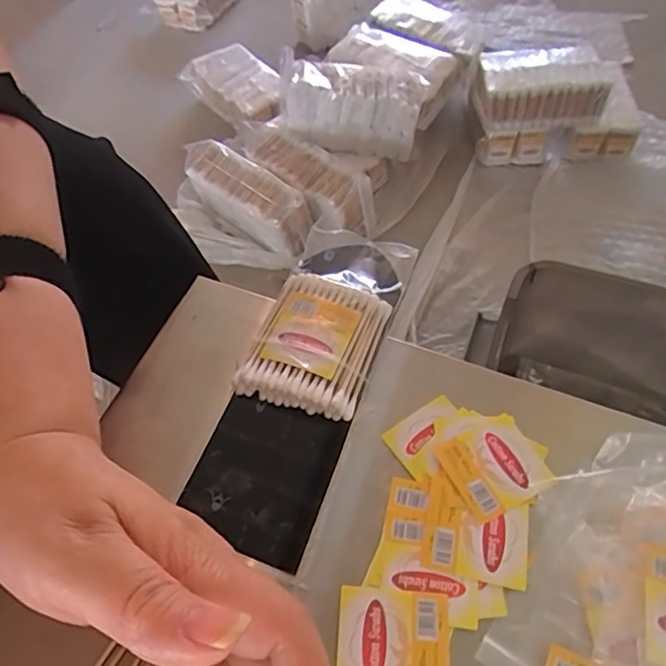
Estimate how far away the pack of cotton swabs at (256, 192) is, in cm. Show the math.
Edge pixels: (185, 156), (307, 236)
Real span ≈ 23.0 cm
Span in pixels = √((307 - 185)² + (236 - 156)²) = 146 px
Focal length ≈ 580 px
Depth = focal length × real span / span in pixels = 580 × 23.0 / 146 = 91.4 cm
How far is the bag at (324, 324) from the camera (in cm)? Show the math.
Edge pixels: (350, 231), (279, 406)
Real span ≈ 10.1 cm
Span in pixels = √((350 - 279)² + (406 - 231)²) = 189 px
Depth = focal length × real span / span in pixels = 580 × 10.1 / 189 = 31.0 cm
